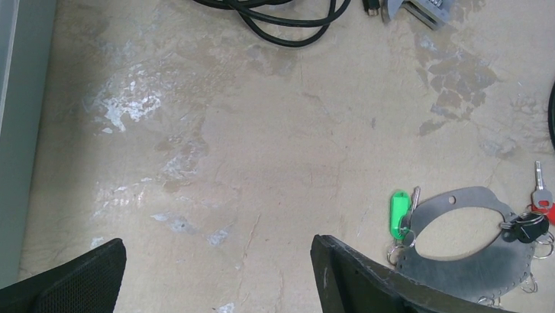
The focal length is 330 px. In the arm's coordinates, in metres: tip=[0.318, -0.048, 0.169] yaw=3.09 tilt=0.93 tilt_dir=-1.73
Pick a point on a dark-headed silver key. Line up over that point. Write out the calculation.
Dark-headed silver key: pixel (542, 197)
Spot straight below the gripper: (206, 225)
Error right in the image ≈ 0.371 m
Error up in the image ≈ 0.032 m
Image right, in the arm's axes = (cos(yaw), sin(yaw)) = (cos(3.09), sin(3.09)) = (-0.999, 0.052)
Image up, in the arm's axes = (-sin(yaw), cos(yaw)) = (-0.052, -0.999)
Move = error right × image right + error up × image up = 0.371 × (-0.999, 0.052) + 0.032 × (-0.052, -0.999) = (-0.372, -0.013) m
Target = tip + move = (0.318, -0.048) + (-0.372, -0.013) = (-0.054, -0.061) m
Distance to move = √((-0.372)² + (-0.013)²) = 0.372 m
Lined up before the move (within 0.02 m)? 0.372 ≥ 0.02, so no
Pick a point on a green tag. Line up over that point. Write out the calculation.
Green tag: pixel (401, 199)
Spot straight below the gripper: (206, 225)
Error right in the image ≈ 0.196 m
Error up in the image ≈ 0.027 m
Image right, in the arm's axes = (cos(yaw), sin(yaw)) = (cos(3.09), sin(3.09)) = (-0.999, 0.052)
Image up, in the arm's axes = (-sin(yaw), cos(yaw)) = (-0.052, -0.999)
Move = error right × image right + error up × image up = 0.196 × (-0.999, 0.052) + 0.027 × (-0.052, -0.999) = (-0.197, -0.017) m
Target = tip + move = (0.318, -0.048) + (-0.197, -0.017) = (0.121, -0.065) m
Distance to move = √((-0.197)² + (-0.017)²) = 0.198 m
Lined up before the move (within 0.02 m)? 0.198 ≥ 0.02, so no
